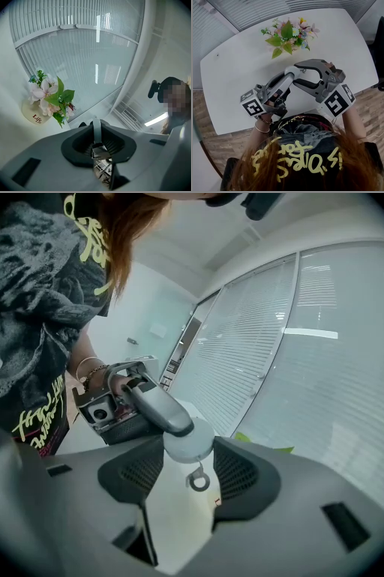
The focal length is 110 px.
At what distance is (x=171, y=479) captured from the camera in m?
0.221

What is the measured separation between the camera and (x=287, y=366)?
0.415m

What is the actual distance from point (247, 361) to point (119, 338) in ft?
6.361

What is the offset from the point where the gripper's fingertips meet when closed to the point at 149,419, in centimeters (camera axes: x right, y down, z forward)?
(-3.9, -1.4, 1.5)

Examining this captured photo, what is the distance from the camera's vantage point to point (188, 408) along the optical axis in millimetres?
731

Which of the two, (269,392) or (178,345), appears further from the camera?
(178,345)

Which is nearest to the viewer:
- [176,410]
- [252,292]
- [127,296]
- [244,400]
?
[176,410]

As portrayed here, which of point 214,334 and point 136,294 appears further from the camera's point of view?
point 136,294

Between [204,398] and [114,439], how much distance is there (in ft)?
2.406

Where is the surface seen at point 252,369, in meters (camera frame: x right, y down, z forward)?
(0.327, -0.083, 0.569)

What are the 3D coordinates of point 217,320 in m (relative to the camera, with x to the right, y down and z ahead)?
(0.269, -0.683, 1.095)

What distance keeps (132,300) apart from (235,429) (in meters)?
2.236

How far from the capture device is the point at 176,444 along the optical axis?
3.72 inches

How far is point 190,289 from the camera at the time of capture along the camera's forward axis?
1718 millimetres

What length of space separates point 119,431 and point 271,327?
0.784 metres

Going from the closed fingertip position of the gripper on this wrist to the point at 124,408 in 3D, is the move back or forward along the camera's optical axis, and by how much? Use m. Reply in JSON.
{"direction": "forward", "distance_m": 0.042}

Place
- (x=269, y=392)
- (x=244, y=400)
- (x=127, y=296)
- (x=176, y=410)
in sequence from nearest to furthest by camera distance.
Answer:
(x=176, y=410) < (x=269, y=392) < (x=244, y=400) < (x=127, y=296)

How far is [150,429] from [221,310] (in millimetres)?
1362

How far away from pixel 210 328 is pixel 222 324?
0.198 meters

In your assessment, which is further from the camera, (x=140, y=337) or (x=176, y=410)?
(x=140, y=337)

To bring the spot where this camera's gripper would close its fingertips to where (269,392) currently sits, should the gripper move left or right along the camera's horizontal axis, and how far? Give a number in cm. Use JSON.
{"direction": "right", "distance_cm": 36.0}

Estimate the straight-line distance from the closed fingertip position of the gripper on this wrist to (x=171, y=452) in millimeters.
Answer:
20

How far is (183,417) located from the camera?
108 millimetres

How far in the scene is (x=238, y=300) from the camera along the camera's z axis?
893 mm

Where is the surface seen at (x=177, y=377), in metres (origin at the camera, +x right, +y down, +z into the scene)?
(-0.186, -0.090, 1.420)

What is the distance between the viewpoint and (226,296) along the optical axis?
43.49 inches

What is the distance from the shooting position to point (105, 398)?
0.124m
